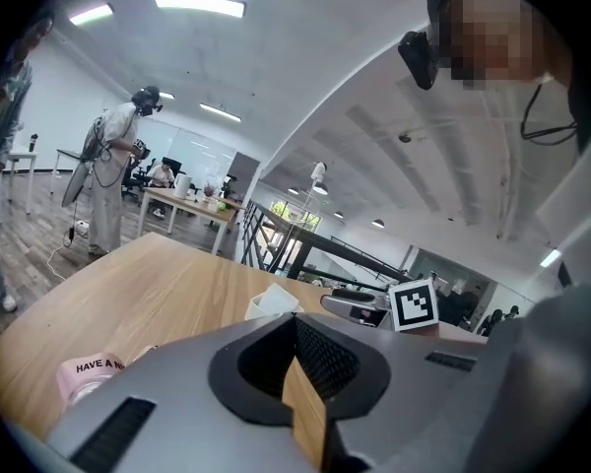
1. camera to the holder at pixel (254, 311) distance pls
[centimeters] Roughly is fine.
About 35 cm
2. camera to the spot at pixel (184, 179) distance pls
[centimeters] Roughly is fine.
About 133 cm
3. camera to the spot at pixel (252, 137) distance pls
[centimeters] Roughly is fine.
About 430 cm
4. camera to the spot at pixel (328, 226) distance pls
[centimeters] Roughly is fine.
About 672 cm
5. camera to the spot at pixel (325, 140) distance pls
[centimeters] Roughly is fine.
About 386 cm
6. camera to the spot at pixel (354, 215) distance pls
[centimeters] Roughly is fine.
About 619 cm
